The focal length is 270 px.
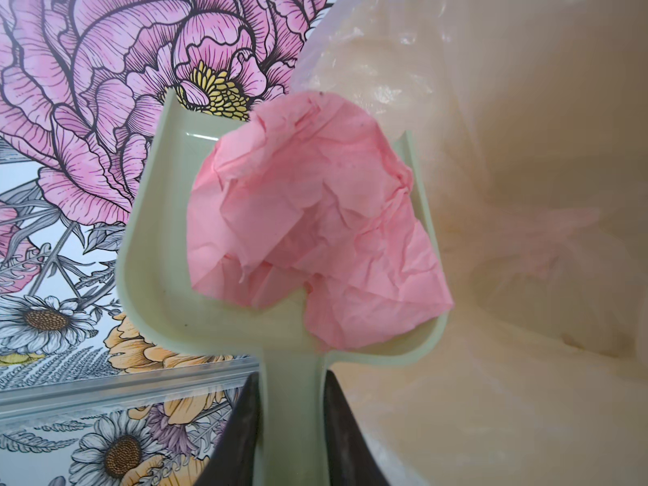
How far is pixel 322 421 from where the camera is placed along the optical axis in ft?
0.276

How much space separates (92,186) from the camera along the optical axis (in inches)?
10.41

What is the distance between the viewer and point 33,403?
383 millimetres

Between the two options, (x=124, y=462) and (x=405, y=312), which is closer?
(x=405, y=312)

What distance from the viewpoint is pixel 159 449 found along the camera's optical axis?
0.455m

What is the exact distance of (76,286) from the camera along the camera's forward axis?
1.068 ft

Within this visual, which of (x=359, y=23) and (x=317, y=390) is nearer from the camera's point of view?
(x=317, y=390)

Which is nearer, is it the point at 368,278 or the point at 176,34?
the point at 368,278

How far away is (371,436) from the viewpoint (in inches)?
9.38

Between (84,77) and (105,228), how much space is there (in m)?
0.157

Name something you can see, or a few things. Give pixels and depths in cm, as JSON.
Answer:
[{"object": "dustpan", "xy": [160, 252], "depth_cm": 11.3}]

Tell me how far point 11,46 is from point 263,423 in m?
0.312

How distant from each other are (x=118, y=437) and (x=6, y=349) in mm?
217

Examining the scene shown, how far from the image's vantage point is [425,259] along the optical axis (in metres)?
0.115

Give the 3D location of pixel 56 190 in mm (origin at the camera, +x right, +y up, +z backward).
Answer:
(-278, 51, -250)

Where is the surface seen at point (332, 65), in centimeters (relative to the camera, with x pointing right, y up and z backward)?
(0.5, 11.1, -18.0)

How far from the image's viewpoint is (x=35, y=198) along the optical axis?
0.803 feet

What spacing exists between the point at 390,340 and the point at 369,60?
6.67 inches
